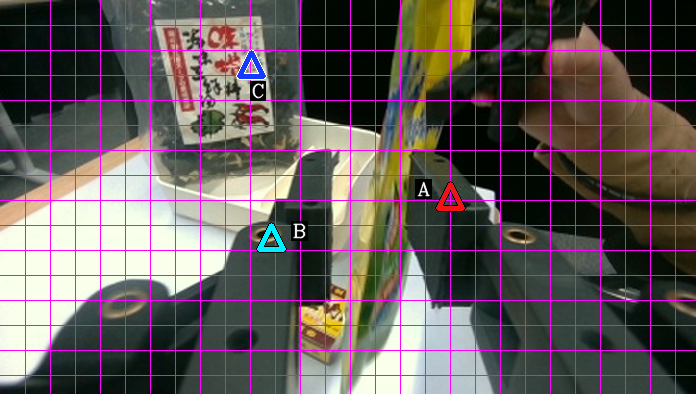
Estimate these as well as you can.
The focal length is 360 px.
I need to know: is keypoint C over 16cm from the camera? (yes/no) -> Yes.
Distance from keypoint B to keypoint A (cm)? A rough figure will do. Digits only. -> 4
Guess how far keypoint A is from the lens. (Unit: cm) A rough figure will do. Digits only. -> 9
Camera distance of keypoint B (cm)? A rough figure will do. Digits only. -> 8
